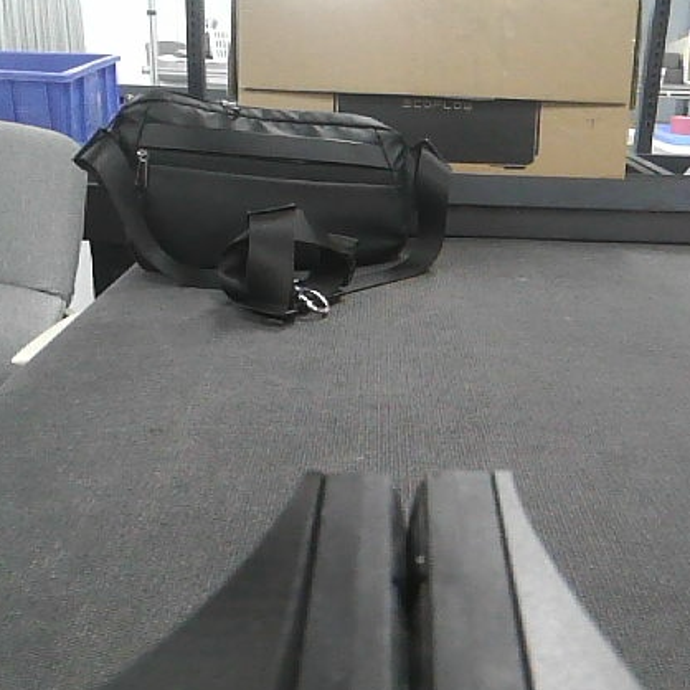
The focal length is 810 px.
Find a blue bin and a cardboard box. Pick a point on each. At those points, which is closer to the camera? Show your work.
Blue bin: at (65, 91), depth ≈ 144.3 cm
Cardboard box: at (512, 73), depth ≈ 91.8 cm
Depths: 91.8 < 144.3
Closer: cardboard box
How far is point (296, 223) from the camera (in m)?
0.705
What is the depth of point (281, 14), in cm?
90.0
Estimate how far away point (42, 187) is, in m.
1.162
